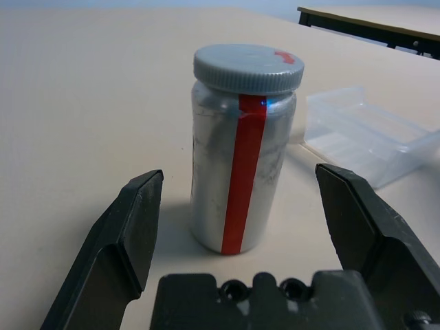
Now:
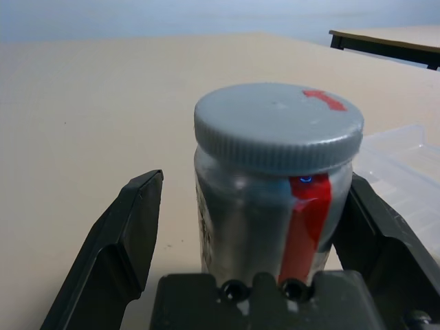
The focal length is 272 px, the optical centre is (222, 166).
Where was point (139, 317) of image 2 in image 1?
hidden
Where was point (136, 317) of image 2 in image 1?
hidden
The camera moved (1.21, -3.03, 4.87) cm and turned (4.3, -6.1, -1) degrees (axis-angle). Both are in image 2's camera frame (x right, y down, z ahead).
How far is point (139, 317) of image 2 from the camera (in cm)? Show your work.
Match in image 1: hidden, so can't triangulate
Depth ≈ 14.4 cm
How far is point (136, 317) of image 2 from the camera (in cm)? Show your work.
Match in image 1: hidden, so can't triangulate
Depth ≈ 14.4 cm
